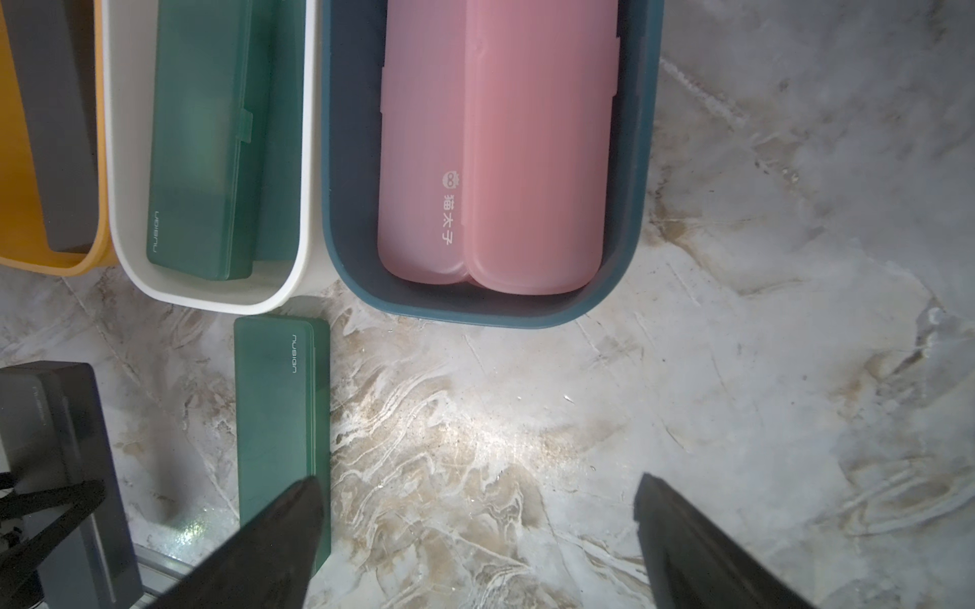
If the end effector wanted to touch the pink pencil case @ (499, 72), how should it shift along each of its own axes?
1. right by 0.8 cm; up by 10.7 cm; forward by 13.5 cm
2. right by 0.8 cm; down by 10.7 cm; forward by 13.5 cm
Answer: 1.
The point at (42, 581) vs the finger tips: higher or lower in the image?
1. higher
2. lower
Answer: 2.
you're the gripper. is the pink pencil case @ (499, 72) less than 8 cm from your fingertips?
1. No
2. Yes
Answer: 1.
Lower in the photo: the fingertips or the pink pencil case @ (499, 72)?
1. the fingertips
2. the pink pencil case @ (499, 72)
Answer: 1.
